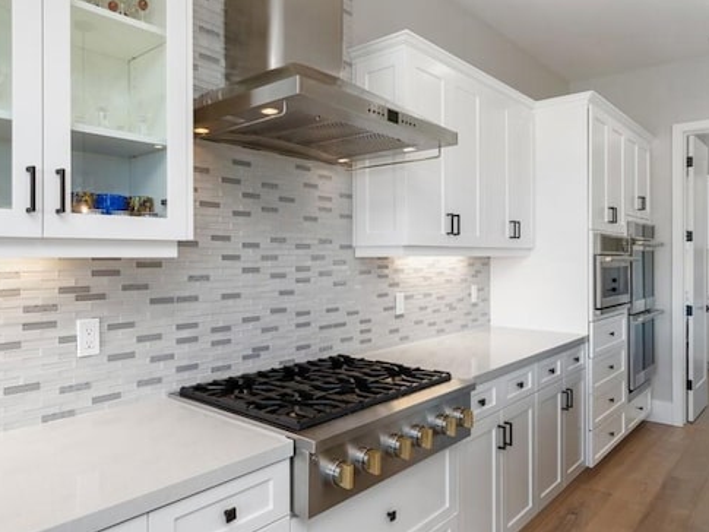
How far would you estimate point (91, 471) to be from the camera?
120 centimetres

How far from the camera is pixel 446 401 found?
6.39 feet

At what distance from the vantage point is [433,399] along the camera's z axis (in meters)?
1.86

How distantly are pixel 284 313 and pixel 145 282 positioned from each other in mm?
639

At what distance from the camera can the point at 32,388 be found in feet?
4.88

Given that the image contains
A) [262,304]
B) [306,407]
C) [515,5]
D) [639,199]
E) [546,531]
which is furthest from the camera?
[639,199]

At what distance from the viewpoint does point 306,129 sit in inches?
72.8

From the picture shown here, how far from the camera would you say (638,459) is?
3745mm

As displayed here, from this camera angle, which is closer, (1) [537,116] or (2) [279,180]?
(2) [279,180]

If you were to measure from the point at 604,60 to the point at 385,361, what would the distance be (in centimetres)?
349

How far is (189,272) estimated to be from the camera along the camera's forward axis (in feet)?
6.15

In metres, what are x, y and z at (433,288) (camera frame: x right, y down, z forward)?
(0.45, 0.13, 3.14)

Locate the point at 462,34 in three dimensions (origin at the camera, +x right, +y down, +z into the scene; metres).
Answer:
(0.68, -1.48, 3.50)

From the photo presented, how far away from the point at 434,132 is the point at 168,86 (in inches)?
37.8

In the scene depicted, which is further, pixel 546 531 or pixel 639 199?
pixel 639 199

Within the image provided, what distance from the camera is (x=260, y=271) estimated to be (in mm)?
2131

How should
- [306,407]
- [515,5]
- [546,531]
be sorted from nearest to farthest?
[306,407]
[546,531]
[515,5]

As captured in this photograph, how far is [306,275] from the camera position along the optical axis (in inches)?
91.6

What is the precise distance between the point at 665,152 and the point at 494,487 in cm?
346

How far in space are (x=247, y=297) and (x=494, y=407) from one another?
1.16 m

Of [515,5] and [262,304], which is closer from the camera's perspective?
[262,304]

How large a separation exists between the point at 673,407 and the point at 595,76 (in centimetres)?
286

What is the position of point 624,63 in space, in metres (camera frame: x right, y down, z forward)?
(2.20, -1.65, 4.57)
